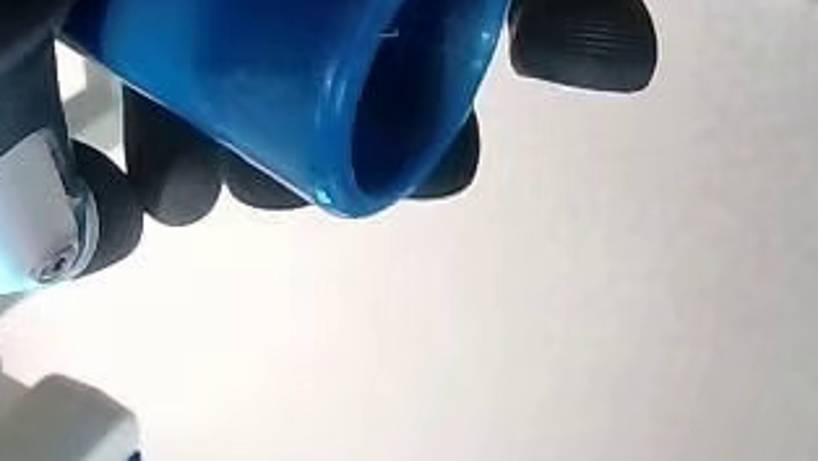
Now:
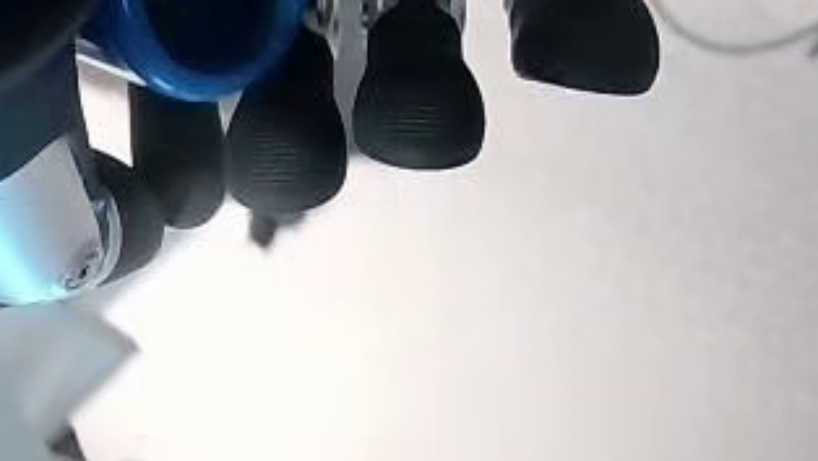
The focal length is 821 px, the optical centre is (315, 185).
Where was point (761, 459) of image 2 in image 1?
[657, 404]
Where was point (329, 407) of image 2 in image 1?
[252, 314]
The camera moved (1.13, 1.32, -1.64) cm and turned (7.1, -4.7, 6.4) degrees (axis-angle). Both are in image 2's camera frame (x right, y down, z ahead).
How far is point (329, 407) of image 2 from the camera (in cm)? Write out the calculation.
Same point in image 1: (252, 314)
Lens distortion: small
Corrected for the turn = (252, 314) rotated by (-7.1, 4.7, -6.4) degrees = (340, 423)
Parallax in y = 423 - 407 = 16 px
Pixels from centre = 423 - 185 = 238 px
Depth = (focal length * move down - pixels from centre * move ahead) / parallax = (821 * 1.32 - 238 * (-1.64)) / 16 = (1083.72 - (-390.32)) / 16 = 1474.04 / 16 = 92.1 cm
